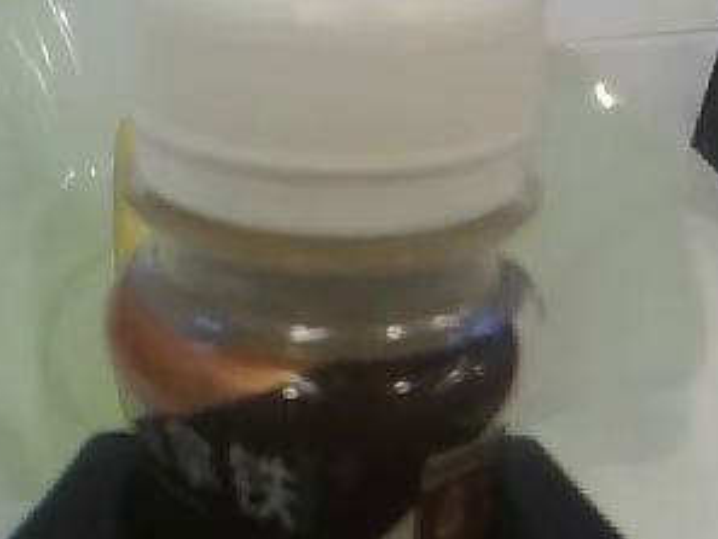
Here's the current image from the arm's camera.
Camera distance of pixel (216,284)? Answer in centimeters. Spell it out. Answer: Nine centimetres.
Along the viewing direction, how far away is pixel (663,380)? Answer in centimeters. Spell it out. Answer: Thirty-one centimetres.
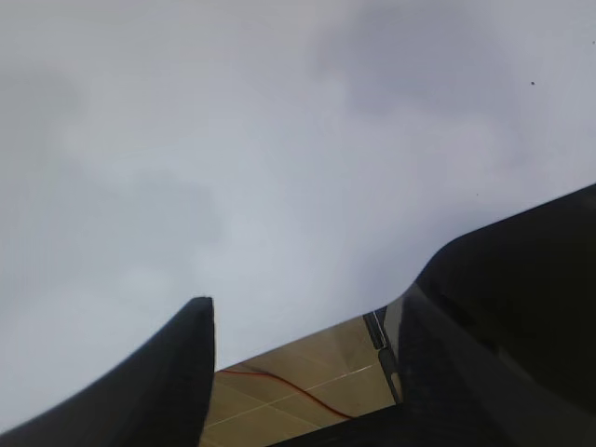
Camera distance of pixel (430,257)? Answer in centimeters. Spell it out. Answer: Twenty-nine centimetres.
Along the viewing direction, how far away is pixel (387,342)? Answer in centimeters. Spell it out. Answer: Ninety-three centimetres.
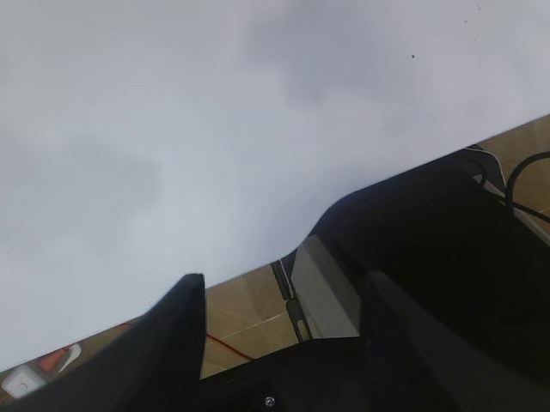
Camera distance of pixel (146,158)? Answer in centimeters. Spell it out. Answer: Twenty-seven centimetres.
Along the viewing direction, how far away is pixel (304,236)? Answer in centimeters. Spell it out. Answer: Twenty-nine centimetres.
